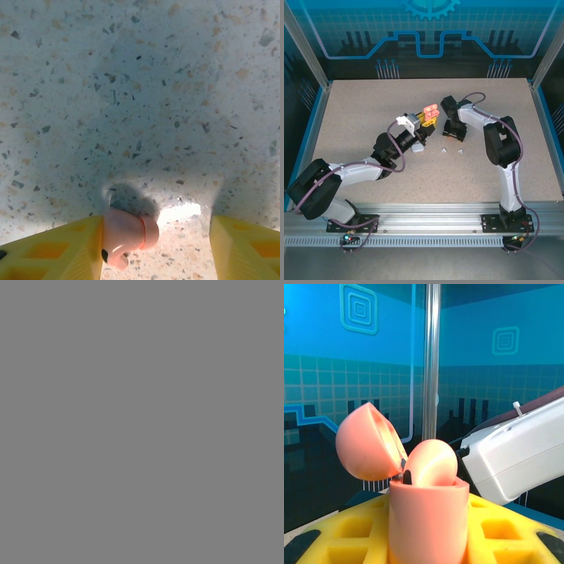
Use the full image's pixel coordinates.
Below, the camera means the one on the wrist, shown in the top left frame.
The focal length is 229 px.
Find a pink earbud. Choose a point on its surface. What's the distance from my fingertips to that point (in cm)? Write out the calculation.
Where the fingertips would meet: at (157, 227), depth ≈ 9.3 cm
Pink earbud: at (125, 234), depth ≈ 8.4 cm
Forward = object depth − fingertip depth = 8.4 − 9.3 = -0.9 cm
Right of the fingertips ≈ -1.2 cm
Down from the fingertips ≈ -0.1 cm
Distance = √(forward² + right² + down²) = √((-0.9)² + (-1.2)² + (-0.1)²) = 1.5 cm
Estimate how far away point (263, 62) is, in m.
0.070
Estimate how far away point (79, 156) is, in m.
0.085
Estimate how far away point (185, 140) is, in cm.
8.0
